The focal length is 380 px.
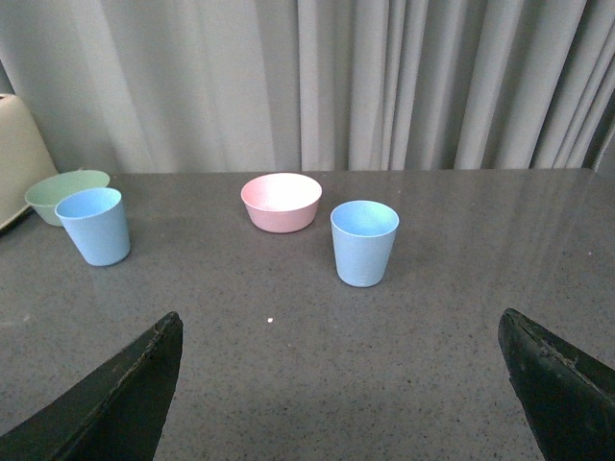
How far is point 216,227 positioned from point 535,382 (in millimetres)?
530

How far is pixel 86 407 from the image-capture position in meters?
0.065

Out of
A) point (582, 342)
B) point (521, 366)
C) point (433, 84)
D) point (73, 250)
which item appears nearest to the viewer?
point (521, 366)

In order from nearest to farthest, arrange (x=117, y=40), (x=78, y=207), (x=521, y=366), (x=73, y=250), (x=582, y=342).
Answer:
(x=521, y=366)
(x=582, y=342)
(x=78, y=207)
(x=73, y=250)
(x=117, y=40)

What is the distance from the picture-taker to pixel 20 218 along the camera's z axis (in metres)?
0.604

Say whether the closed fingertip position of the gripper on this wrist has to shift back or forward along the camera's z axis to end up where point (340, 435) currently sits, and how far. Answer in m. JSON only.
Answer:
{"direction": "forward", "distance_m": 0.207}

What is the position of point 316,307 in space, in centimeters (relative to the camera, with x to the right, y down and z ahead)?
(1.0, 8.2, 43.1)

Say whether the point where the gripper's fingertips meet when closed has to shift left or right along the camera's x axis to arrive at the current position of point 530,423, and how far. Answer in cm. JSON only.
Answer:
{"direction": "right", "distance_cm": 4.4}

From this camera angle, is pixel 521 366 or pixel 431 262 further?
pixel 431 262

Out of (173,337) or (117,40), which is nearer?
(173,337)

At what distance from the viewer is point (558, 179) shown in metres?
0.713

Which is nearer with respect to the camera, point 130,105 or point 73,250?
point 73,250

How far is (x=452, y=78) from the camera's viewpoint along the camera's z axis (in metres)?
0.659

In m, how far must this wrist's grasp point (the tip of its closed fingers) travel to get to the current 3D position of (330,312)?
0.331

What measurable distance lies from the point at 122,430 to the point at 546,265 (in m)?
0.543

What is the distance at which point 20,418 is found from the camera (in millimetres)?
322

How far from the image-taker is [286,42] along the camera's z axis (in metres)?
0.622

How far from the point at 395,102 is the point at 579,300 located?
413 mm

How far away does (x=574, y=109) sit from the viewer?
2.139ft

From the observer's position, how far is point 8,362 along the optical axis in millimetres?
370

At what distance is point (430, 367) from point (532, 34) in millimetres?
576

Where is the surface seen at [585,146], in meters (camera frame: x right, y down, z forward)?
(0.516, -0.165, 0.703)

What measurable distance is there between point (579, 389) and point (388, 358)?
1.025 feet

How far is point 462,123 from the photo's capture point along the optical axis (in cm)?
72.0

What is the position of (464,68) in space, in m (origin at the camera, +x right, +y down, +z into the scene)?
(0.275, -0.292, 0.666)

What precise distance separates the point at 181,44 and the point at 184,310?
1.507 ft

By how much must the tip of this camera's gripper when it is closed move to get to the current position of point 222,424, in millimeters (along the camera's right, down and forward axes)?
(-79, 135, 216)
